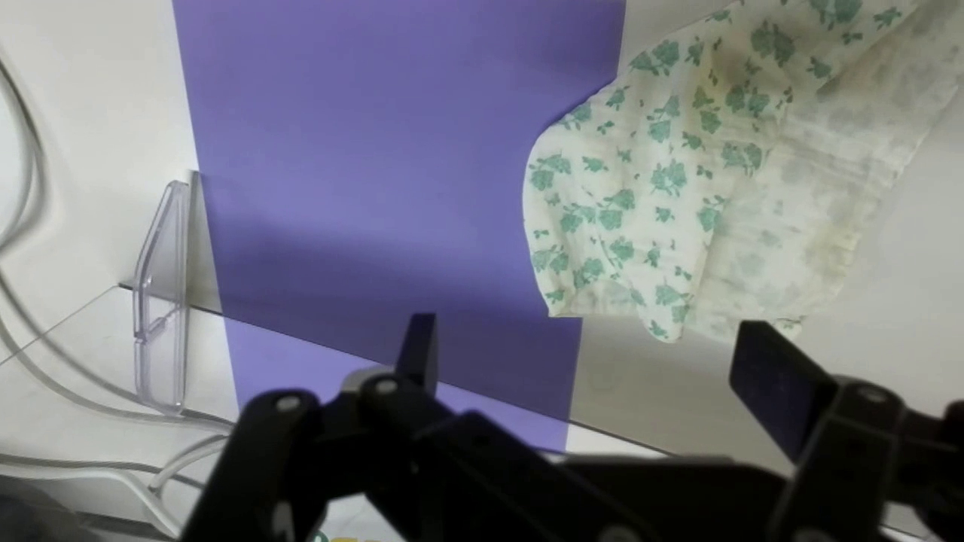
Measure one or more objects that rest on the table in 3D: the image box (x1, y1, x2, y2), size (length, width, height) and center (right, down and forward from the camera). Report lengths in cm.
clear plastic holder: [133, 181, 191, 416], [19.0, 3.4, 4.3], [-22.4, 3.2, 38.1] cm

